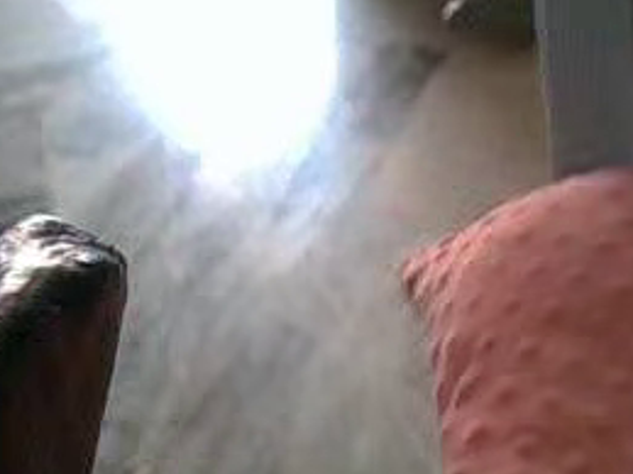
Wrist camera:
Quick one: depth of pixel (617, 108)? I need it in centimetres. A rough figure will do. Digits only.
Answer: 50
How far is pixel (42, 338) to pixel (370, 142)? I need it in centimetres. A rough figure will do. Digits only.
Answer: 111
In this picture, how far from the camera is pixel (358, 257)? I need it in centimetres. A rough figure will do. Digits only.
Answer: 102
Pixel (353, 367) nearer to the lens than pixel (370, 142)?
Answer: yep
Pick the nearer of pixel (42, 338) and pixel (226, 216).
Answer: pixel (42, 338)
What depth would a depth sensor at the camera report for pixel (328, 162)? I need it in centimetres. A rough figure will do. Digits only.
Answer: 116
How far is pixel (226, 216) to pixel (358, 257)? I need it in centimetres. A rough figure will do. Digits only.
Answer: 17
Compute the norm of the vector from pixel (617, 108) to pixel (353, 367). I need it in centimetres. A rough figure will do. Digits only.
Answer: 46
